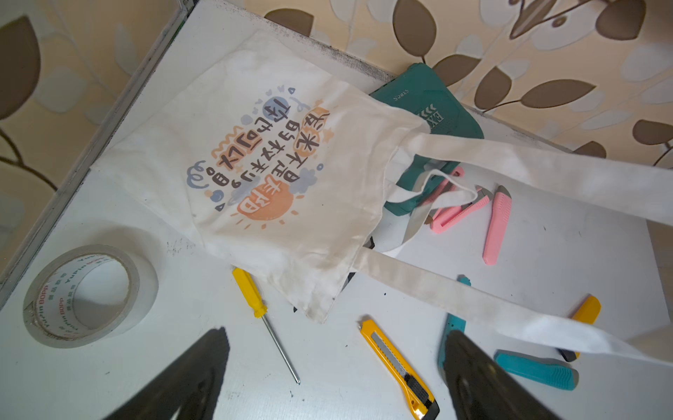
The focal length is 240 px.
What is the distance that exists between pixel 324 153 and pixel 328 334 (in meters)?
0.252

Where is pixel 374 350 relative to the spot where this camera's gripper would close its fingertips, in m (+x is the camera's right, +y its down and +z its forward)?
(0.055, 0.141, 0.242)

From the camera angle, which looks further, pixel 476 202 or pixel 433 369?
pixel 476 202

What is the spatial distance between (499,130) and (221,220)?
1.984 ft

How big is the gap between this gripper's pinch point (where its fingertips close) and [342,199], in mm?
259

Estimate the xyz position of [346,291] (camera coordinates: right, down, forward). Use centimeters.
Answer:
(1.7, 11.6, 35.2)

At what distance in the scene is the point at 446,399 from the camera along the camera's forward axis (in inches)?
13.44

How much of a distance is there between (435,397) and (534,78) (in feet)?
1.912

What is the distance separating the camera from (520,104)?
53.1cm

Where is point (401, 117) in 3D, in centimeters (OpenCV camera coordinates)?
(10.6, -13.8, 37.8)

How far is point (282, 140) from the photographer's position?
38.1cm

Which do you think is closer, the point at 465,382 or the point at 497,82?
the point at 465,382

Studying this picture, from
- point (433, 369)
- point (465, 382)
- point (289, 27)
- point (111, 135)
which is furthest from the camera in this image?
point (289, 27)

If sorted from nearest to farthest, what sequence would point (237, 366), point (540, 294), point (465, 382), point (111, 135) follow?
point (465, 382) → point (237, 366) → point (111, 135) → point (540, 294)

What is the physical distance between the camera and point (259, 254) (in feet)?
1.017

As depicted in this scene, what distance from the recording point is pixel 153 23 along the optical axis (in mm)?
417

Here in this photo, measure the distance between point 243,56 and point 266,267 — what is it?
343 mm

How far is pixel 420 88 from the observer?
43.7 centimetres

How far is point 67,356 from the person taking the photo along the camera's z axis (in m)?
0.260

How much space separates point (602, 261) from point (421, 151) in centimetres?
50.3

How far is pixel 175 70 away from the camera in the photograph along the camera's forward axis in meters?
0.382

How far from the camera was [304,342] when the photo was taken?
0.319 meters

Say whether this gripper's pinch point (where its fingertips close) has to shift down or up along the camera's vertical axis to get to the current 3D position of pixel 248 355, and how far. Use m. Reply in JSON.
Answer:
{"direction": "down", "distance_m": 0.125}

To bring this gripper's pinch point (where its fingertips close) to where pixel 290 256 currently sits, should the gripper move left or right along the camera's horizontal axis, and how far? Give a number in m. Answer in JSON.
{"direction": "left", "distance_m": 0.059}

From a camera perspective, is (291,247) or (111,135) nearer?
(291,247)

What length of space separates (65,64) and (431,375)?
0.641 meters

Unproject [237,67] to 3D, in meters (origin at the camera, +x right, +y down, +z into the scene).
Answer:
(-0.171, -0.229, 0.406)
